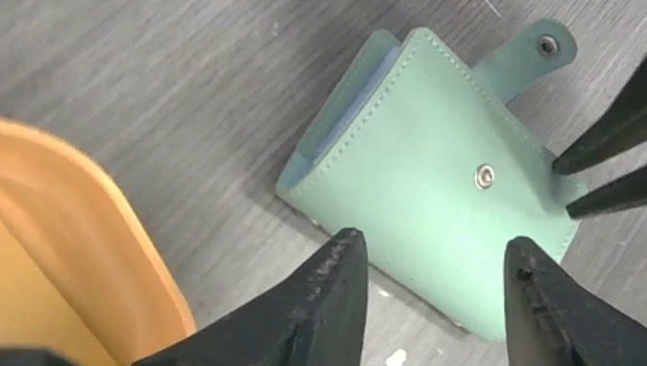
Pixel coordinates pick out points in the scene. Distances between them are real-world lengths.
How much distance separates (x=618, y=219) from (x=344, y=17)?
0.17 metres

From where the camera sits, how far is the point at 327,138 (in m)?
0.22

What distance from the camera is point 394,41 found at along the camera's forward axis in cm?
24.8

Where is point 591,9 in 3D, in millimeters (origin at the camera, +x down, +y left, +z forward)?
(-83, -128, 297)

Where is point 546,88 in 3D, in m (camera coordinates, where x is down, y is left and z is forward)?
(-0.042, -0.100, 0.283)

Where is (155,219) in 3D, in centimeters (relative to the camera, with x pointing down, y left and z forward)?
(1.1, 5.0, 21.6)

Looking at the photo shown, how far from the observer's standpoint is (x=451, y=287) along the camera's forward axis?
0.765 ft

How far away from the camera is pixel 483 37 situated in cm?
26.9

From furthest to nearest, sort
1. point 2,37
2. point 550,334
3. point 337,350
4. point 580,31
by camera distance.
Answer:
point 580,31
point 2,37
point 337,350
point 550,334

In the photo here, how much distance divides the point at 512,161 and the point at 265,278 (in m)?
0.10

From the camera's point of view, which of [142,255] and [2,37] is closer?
[142,255]

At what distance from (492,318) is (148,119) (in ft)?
0.46

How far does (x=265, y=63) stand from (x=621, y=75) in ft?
0.60

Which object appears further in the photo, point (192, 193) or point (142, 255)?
point (192, 193)

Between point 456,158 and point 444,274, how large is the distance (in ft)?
0.14

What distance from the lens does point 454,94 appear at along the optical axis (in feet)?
0.71

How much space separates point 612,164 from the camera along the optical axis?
295 mm

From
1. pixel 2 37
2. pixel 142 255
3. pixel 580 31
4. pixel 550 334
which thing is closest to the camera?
pixel 550 334

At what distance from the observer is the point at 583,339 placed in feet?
0.26

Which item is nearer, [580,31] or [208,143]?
[208,143]

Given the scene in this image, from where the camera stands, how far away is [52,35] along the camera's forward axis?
20.6 cm

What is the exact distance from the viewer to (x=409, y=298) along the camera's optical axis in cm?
25.1
